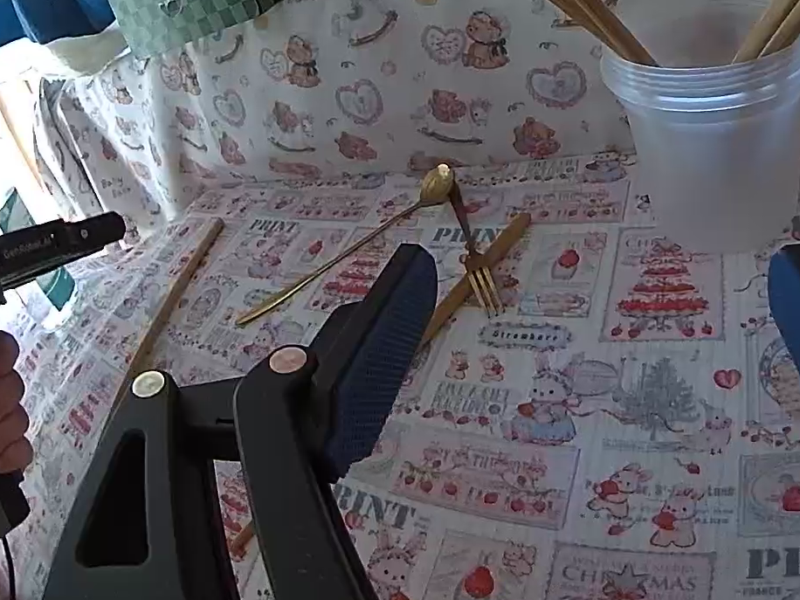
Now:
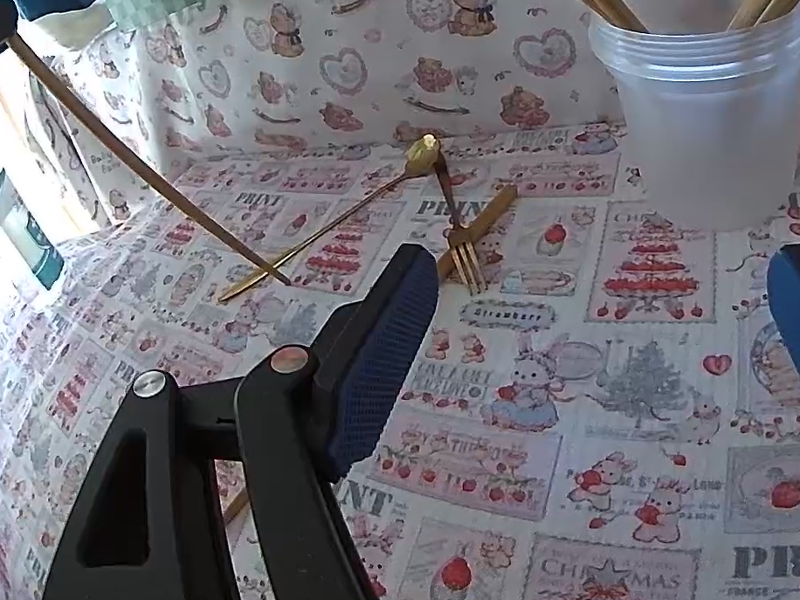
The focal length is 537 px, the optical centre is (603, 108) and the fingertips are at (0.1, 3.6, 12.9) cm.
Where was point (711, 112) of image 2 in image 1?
[717, 140]
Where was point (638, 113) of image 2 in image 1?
[647, 142]
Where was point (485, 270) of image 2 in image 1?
[501, 293]
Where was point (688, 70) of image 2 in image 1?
[695, 100]
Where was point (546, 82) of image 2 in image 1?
[557, 113]
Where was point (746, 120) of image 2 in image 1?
[750, 147]
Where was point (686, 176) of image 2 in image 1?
[693, 202]
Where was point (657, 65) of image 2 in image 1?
[665, 97]
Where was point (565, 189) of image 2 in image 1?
[577, 216]
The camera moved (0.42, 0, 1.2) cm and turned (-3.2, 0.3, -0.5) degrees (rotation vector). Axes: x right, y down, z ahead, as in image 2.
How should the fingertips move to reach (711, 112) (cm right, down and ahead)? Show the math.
In image 1: (717, 140)
Lens distortion: small
Without the rotation = (717, 140) rotated by (3.2, -0.3, 0.5) degrees = (714, 111)
Shift in x = 714 - 711 = 3 px, too small to triangulate
Estimated depth ≈ 19.8 cm
Right of the camera = (x - centre x) · depth / focal length = (711 - 603) · 19.8 / 537 = 4.0 cm
Down from the camera = (y - centre y) · depth / focal length = (112 - 108) · 19.8 / 537 = 0.1 cm
Offset = (right, down, depth) - fingertips = (4.0, 0.1, 19.8) - (0.1, 3.6, 12.9) = (3.9, -3.5, 6.9) cm
If I closed now, would that point be between the fingertips? no
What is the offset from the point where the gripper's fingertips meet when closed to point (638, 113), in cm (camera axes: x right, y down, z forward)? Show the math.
In image 1: (647, 142)
Lens distortion: small
Without the rotation = (647, 142) rotated by (3.2, -0.3, 0.5) degrees = (644, 112)
Shift in x = 644 - 638 = 6 px, too small to triangulate
Estimated depth ≈ 21.7 cm
Right of the camera = (x - centre x) · depth / focal length = (638 - 603) · 21.7 / 537 = 1.4 cm
Down from the camera = (y - centre y) · depth / focal length = (113 - 108) · 21.7 / 537 = 0.2 cm
Offset = (right, down, depth) - fingertips = (1.4, 0.2, 21.7) - (0.1, 3.6, 12.9) = (1.3, -3.4, 8.8) cm
If I closed now, would that point be between the fingertips? no
